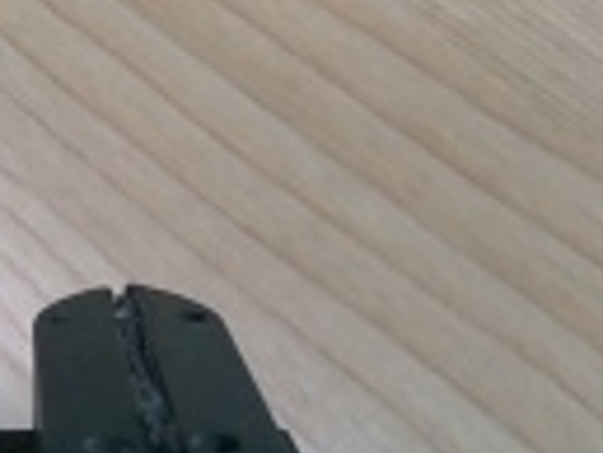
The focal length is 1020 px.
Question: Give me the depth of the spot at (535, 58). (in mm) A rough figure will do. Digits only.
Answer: 165

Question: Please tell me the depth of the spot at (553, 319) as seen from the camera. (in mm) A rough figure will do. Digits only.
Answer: 139

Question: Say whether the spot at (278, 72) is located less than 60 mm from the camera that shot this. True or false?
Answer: false

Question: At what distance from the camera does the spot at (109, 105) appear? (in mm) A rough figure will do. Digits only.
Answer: 150

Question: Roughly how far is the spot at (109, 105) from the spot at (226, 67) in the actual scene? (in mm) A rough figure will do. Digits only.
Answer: 19

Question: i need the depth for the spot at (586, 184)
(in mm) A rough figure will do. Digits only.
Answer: 153

